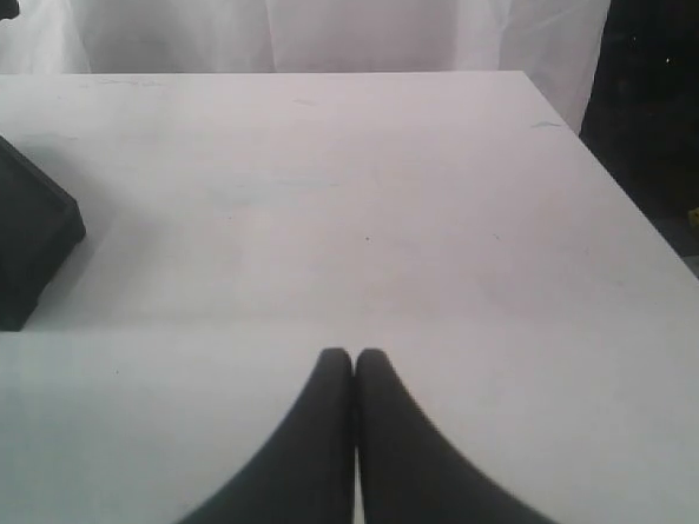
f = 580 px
Quick one: depth of the surface at column 512, row 138? Use inches.

22.8 inches

How much farther off is the surface at column 529, row 90 than the surface at column 472, row 498? Use inches.

24.5 inches

Between the surface at column 605, row 413 and the surface at column 106, row 227, what's closest to the camera?

The surface at column 605, row 413

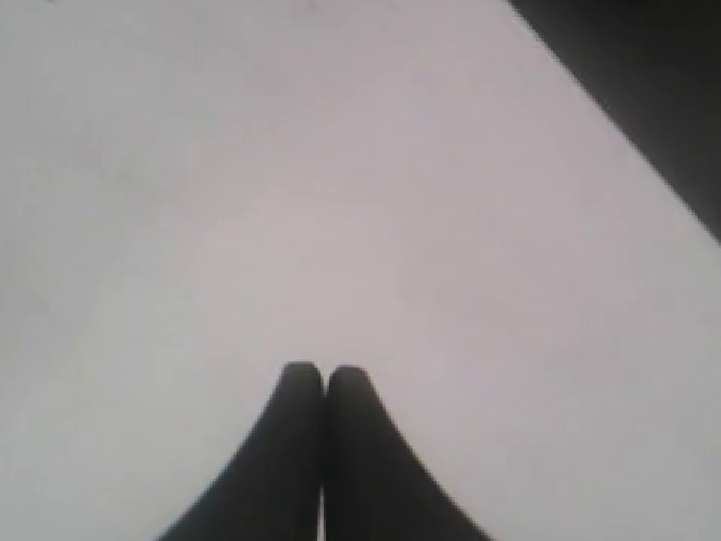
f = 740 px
Quick one: depth of the surface at column 230, row 355? Use inches.

9.6 inches

How much farther off is the surface at column 681, row 344 than the surface at column 126, row 463? Use inches.

1.8 inches

